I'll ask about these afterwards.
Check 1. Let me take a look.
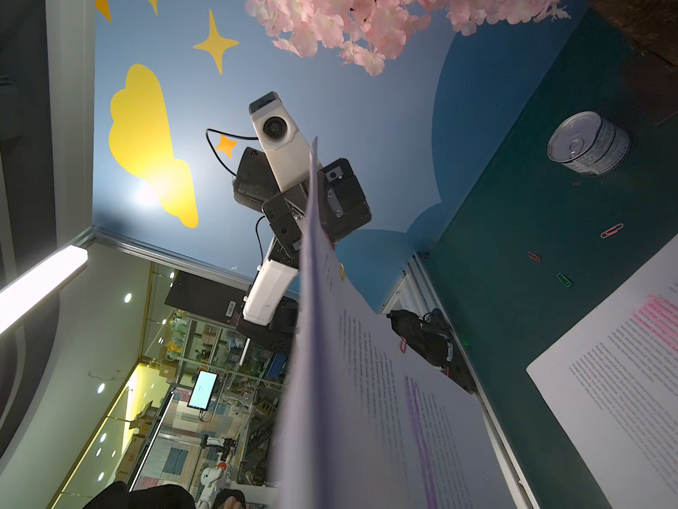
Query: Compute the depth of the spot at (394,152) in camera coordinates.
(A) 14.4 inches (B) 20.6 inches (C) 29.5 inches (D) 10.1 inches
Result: (C)
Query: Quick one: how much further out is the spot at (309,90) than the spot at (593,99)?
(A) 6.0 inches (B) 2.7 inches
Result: (A)
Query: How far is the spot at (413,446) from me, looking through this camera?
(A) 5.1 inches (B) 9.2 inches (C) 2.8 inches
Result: (C)
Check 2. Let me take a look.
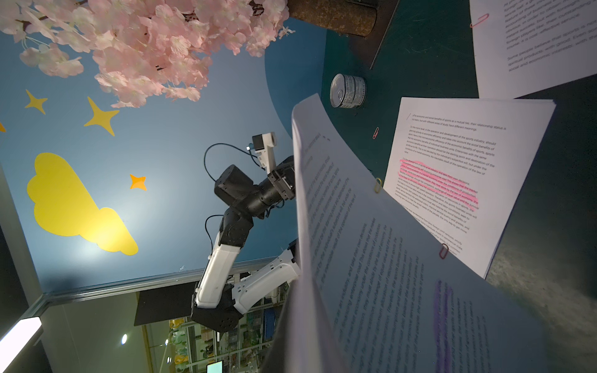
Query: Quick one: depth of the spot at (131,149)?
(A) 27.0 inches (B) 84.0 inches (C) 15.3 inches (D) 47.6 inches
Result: (A)
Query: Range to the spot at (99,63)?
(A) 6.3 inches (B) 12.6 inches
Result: (B)
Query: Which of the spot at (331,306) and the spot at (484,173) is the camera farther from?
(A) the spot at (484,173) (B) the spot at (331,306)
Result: (A)
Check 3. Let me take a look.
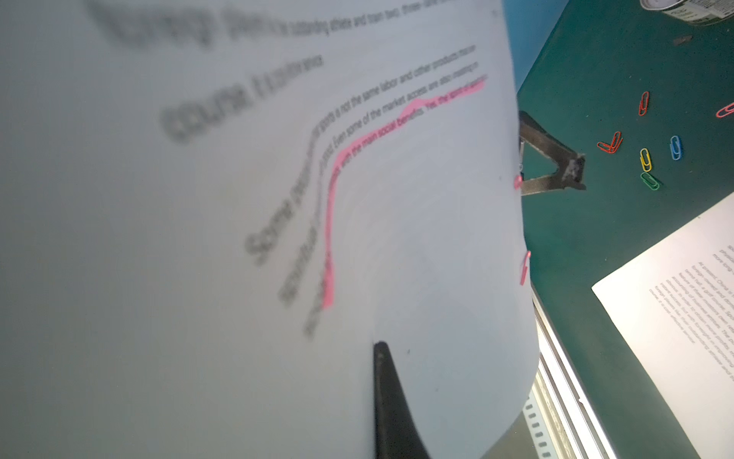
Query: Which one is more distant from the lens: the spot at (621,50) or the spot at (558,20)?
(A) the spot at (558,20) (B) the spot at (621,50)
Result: (A)
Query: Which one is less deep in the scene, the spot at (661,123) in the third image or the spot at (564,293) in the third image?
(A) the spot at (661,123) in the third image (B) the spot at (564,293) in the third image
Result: (A)
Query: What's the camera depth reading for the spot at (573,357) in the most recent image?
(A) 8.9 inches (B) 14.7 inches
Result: (B)
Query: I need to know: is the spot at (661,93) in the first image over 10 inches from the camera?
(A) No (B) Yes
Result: (B)
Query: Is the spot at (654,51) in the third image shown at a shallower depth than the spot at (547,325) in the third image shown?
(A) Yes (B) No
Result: (A)
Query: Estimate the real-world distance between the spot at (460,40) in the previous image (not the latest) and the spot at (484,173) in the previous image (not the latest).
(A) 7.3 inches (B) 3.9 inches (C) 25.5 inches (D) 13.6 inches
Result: (A)
